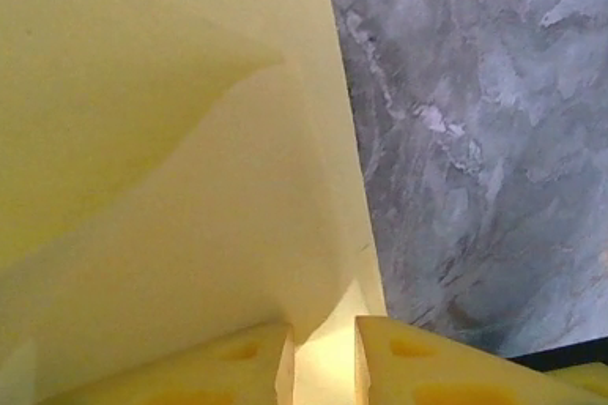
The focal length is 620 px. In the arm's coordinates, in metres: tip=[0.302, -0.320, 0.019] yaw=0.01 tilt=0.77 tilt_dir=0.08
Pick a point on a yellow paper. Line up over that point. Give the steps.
Yellow paper: pixel (76, 142)
Spot straight below the gripper: (308, 343)
Error right in the picture ≈ -0.031 m
Error up in the picture ≈ 0.043 m
Picture right, in the arm's axes = (cos(yaw), sin(yaw)) = (cos(0.01), sin(0.01)) = (1.000, 0.010)
Picture up, in the arm's axes = (-sin(yaw), cos(yaw)) = (-0.010, 1.000)
Move = error right × picture right + error up × picture up = -0.031 × (1.000, 0.010) + 0.043 × (-0.010, 1.000) = (-0.031, 0.043) m
Target = tip + move = (0.302, -0.320) + (-0.031, 0.043) = (0.271, -0.277) m
Length of the move = √((-0.031)² + 0.043²) = 0.053 m
Already lined up (within 0.02 m)? 0.053 ≥ 0.02, so no
